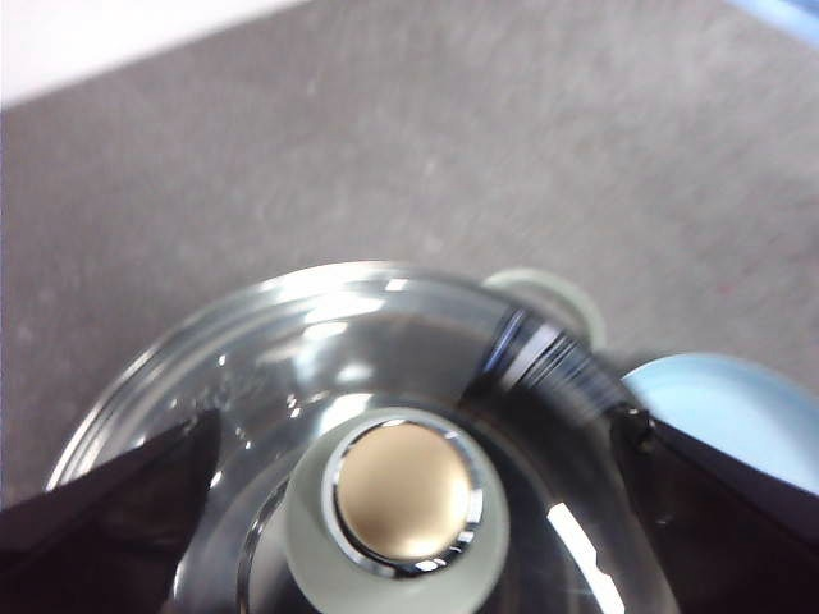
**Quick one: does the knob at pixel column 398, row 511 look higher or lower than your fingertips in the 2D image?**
In the 2D image, the knob at pixel column 398, row 511 appears lower than the fingertips.

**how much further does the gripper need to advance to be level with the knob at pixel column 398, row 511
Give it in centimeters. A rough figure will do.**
Looks like 2 cm.

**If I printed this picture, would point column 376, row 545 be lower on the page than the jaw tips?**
Yes.

